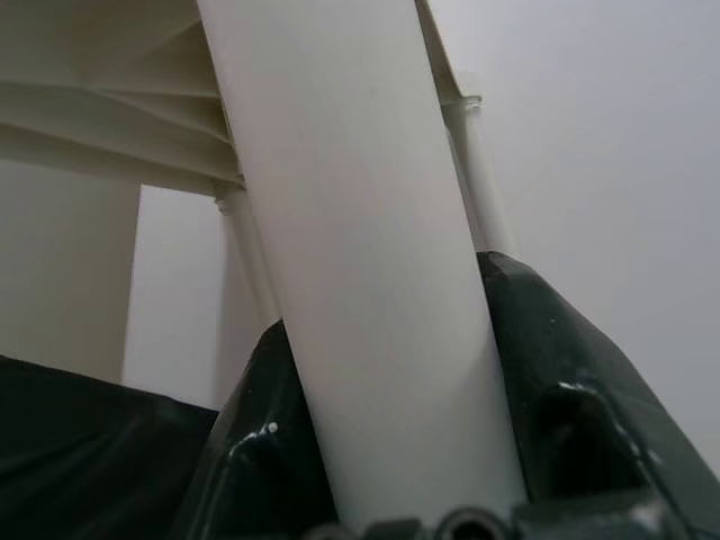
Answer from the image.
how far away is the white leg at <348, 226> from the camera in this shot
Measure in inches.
2.5 inches or so.

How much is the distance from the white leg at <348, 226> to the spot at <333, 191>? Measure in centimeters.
Estimated: 0.5 centimeters.

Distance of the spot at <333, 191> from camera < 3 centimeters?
No.

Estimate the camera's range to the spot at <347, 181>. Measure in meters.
Its depth is about 0.063 meters.

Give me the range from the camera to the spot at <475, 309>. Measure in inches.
Depth: 2.7 inches.

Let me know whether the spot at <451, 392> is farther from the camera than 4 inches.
No.

